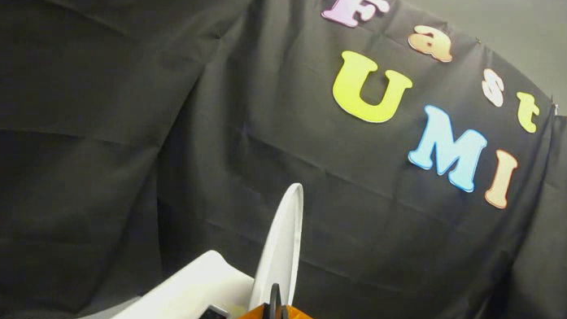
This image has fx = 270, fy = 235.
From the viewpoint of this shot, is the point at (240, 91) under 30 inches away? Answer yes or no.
no
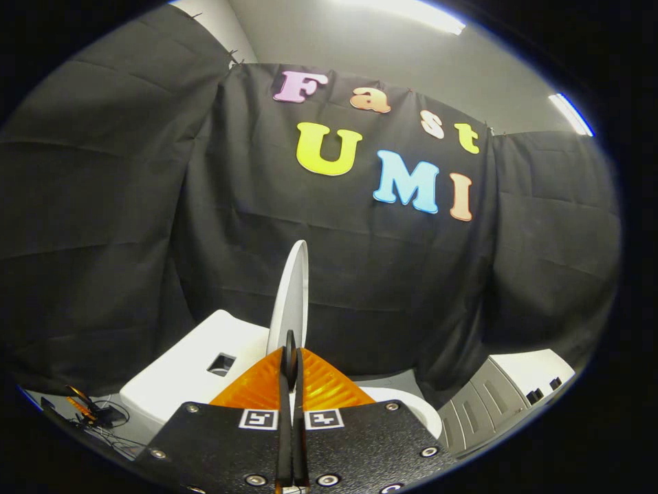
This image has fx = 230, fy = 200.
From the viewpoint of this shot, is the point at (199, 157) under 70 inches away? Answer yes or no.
yes
